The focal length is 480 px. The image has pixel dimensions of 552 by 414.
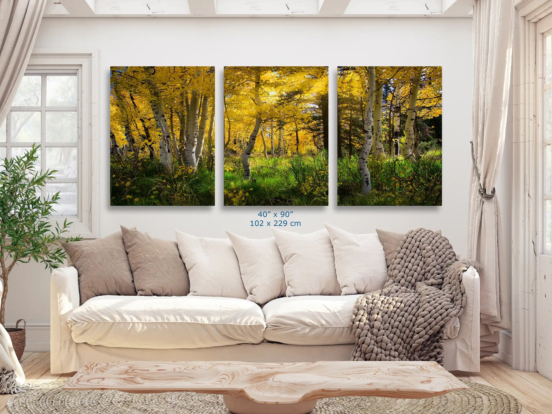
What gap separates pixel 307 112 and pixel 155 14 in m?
1.44

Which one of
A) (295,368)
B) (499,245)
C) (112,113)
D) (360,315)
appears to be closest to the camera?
(295,368)

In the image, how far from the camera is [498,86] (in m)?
3.07

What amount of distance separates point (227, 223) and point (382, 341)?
169cm

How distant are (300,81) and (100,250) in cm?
201

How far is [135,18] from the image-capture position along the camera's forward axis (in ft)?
12.7

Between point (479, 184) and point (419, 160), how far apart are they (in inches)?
25.4

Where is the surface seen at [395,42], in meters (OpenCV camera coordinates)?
(0.98, -1.35, 3.91)

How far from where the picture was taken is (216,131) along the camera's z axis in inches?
152

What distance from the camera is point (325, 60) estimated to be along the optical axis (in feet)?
12.8

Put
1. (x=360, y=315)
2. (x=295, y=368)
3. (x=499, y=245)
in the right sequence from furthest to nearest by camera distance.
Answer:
1. (x=499, y=245)
2. (x=360, y=315)
3. (x=295, y=368)

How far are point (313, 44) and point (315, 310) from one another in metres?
2.23

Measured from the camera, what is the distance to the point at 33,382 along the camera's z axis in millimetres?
2865

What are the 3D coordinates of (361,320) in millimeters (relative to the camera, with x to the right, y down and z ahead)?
(484, 646, 2715)

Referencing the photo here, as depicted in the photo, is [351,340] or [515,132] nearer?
[351,340]

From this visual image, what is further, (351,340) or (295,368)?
(351,340)

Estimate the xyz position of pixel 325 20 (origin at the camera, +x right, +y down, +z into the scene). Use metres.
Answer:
(0.40, -1.53, 3.89)

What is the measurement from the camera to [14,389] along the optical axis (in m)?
2.69

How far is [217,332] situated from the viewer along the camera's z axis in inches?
108

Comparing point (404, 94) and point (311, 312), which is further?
point (404, 94)

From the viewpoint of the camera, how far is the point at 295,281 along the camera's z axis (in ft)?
10.6

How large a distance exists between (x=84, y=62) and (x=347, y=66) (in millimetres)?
2118

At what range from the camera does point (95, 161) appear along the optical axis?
382 cm
